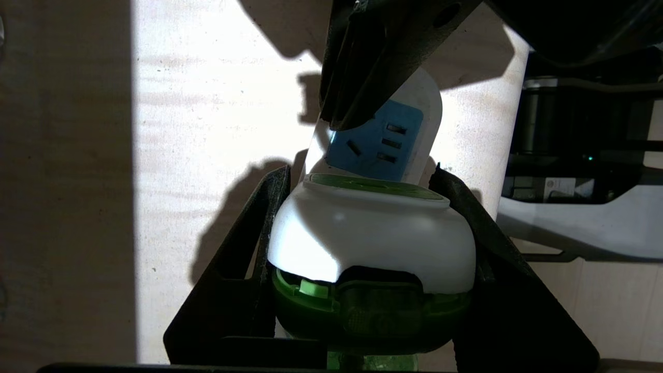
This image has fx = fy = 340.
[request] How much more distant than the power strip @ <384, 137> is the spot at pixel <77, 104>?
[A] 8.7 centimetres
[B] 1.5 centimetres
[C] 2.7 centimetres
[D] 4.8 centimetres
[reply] [D] 4.8 centimetres
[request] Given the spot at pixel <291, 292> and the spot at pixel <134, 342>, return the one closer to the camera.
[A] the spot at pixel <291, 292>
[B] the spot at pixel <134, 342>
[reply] [A] the spot at pixel <291, 292>
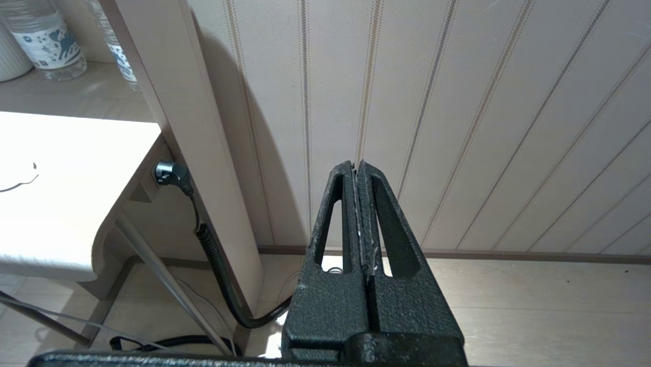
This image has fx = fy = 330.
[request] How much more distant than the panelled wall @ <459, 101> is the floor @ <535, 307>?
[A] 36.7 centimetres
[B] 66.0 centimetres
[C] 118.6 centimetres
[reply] [A] 36.7 centimetres
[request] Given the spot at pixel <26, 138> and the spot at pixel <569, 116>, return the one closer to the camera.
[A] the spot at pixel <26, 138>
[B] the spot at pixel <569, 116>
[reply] [A] the spot at pixel <26, 138>
